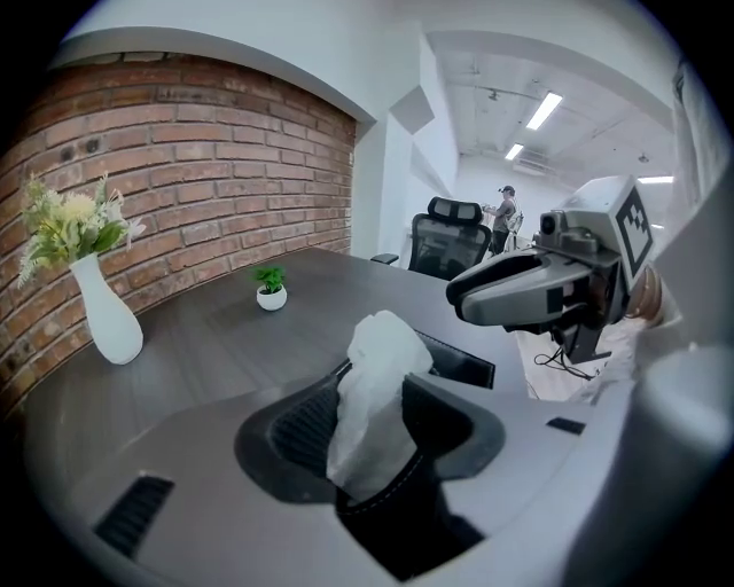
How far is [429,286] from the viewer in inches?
20.60

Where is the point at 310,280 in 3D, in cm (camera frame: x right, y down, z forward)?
(-16.9, -3.7, 48.6)

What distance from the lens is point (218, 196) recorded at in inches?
14.94

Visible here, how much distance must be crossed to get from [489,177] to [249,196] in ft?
18.646

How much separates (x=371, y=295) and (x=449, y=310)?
0.202m

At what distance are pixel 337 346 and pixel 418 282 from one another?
34.8 centimetres

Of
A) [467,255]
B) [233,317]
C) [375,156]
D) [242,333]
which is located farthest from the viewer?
[467,255]

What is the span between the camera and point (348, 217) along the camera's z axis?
976mm

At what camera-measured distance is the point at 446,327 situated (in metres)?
0.353

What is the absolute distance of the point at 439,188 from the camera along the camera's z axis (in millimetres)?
2860

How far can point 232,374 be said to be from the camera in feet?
0.672

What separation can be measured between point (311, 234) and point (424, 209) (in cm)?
240.4

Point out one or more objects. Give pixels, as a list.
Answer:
- bench [208,334]
- tissue box [461,364]

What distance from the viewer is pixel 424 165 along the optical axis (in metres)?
1.613

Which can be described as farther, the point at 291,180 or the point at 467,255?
the point at 467,255

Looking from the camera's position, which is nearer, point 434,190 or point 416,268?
point 416,268

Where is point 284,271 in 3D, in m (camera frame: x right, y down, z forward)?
(-0.268, -0.071, 0.523)

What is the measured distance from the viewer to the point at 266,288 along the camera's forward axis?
1.093ft
